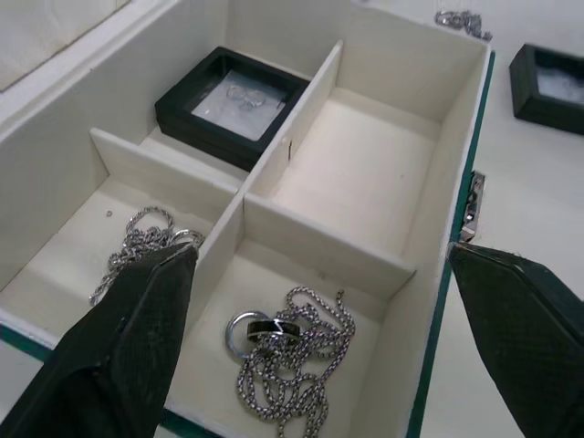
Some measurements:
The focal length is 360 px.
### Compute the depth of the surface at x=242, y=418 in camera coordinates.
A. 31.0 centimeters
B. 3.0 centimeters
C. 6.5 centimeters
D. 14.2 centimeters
D

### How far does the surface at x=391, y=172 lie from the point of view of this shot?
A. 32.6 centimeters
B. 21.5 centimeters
B

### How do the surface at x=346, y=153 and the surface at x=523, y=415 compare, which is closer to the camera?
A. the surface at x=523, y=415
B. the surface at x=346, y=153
A

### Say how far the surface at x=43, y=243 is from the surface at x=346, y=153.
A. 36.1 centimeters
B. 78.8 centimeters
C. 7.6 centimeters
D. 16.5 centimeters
D

